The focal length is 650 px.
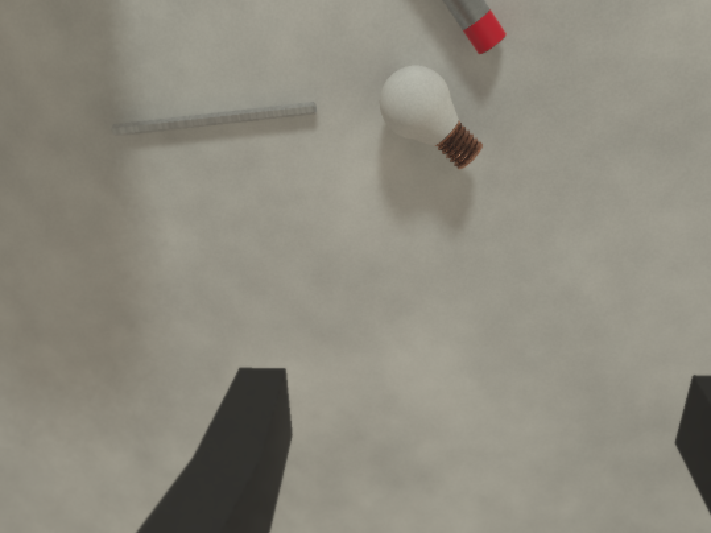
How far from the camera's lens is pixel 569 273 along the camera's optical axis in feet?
0.801

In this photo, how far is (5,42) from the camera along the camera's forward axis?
23.3 centimetres

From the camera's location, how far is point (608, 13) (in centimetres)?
20.1

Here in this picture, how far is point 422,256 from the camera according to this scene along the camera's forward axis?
0.249 metres

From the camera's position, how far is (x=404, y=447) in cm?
29.4

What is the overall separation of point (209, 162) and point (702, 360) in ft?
0.678

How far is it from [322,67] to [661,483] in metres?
0.229

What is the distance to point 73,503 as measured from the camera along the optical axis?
34.1cm

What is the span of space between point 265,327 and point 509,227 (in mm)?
109

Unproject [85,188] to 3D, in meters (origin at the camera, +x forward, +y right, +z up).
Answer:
(0.256, -0.104, 0.030)

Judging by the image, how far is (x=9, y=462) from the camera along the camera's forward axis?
1.091 ft

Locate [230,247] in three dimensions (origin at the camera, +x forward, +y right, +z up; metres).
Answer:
(0.259, -0.049, 0.008)

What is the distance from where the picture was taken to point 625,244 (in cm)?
23.6

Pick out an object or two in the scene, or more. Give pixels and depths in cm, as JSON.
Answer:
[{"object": "bulb", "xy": [426, 114], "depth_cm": 20.1}]
